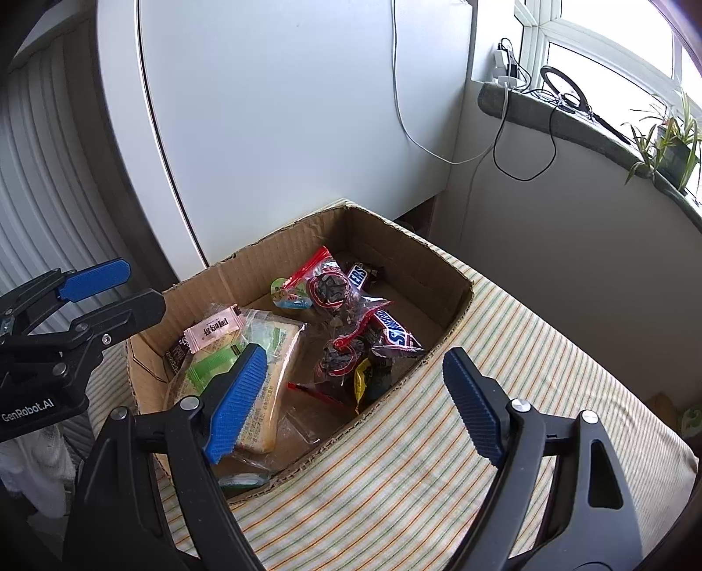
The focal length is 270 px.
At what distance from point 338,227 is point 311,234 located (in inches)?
1.30

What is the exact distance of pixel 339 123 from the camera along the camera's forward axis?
1.092 ft

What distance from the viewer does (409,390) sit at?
208 millimetres

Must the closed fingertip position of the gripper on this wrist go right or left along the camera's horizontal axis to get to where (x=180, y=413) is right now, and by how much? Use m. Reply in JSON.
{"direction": "left", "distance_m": 0.053}

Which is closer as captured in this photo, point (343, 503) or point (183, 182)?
point (343, 503)

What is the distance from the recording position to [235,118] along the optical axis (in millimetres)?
230

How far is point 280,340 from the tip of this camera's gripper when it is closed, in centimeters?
8.4

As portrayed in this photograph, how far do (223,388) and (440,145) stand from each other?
626mm

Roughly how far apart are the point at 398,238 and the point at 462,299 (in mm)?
83

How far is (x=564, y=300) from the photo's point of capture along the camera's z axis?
1.757 ft

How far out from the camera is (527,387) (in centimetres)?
20.0

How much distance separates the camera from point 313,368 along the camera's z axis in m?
0.197

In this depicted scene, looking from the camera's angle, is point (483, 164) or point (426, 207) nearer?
point (483, 164)

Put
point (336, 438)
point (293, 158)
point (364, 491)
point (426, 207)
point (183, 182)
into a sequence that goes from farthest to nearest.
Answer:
point (426, 207) > point (293, 158) > point (183, 182) > point (364, 491) > point (336, 438)

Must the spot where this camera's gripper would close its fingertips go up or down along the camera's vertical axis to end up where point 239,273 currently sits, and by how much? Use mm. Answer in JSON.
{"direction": "up", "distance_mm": 40}

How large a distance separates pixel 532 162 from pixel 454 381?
588mm

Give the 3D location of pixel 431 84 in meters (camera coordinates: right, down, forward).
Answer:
(0.151, -0.366, 0.403)

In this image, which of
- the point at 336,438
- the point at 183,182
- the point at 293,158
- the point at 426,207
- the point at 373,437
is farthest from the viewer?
the point at 426,207

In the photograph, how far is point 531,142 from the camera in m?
0.438

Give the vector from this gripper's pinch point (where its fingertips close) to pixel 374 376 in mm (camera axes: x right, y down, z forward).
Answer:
(15, 34, 54)

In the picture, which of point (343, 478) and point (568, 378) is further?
point (568, 378)

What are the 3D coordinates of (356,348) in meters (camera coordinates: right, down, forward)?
(0.003, 0.052, 0.196)

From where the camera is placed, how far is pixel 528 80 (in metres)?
0.459

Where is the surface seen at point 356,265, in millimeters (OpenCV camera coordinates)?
(4, -12, 272)

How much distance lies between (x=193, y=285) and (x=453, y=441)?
254mm

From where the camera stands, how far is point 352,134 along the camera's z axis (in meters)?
0.361

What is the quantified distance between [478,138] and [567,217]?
277 mm
